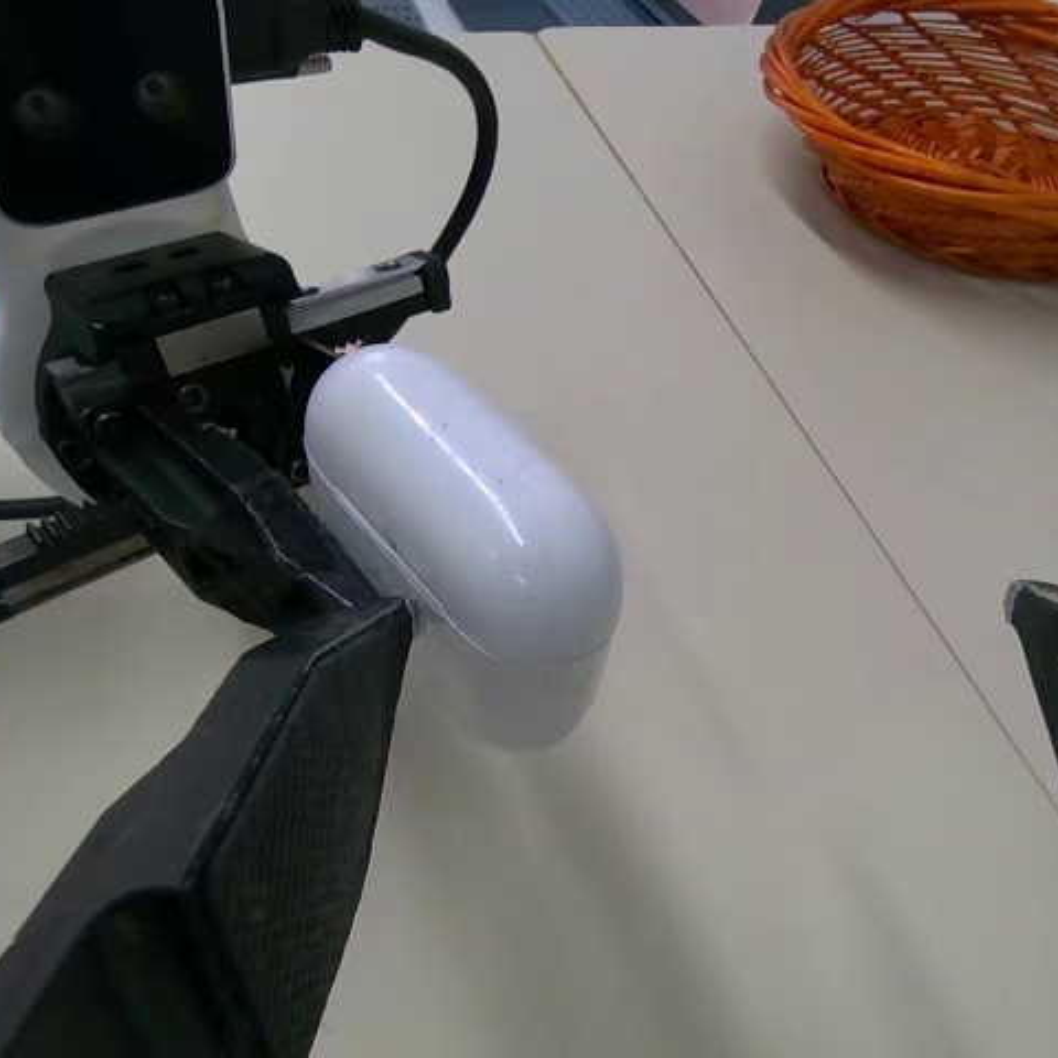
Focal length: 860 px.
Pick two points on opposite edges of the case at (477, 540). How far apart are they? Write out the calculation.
Actual span ≈ 5.6 cm
Endpoints: (353, 358), (589, 704)
Span in the image = sqrt((589 - 353)^2 + (704 - 358)^2) = 419 px
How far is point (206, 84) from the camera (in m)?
0.148
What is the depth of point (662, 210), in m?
0.480
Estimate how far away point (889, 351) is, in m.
0.422
